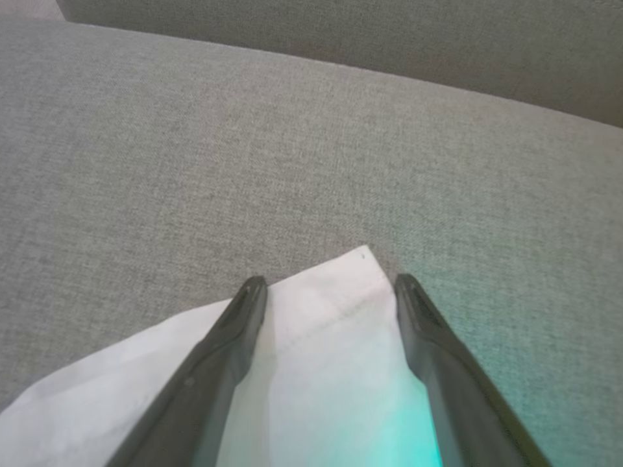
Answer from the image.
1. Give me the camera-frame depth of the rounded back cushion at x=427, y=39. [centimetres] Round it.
roughly 26 cm
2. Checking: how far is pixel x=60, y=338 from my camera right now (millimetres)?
roughly 93 mm
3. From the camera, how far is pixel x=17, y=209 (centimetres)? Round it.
roughly 11 cm
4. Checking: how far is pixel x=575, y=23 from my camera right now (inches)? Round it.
roughly 9 in
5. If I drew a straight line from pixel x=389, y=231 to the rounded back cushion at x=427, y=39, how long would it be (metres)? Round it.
roughly 0.22 m
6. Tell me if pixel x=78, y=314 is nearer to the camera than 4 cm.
no
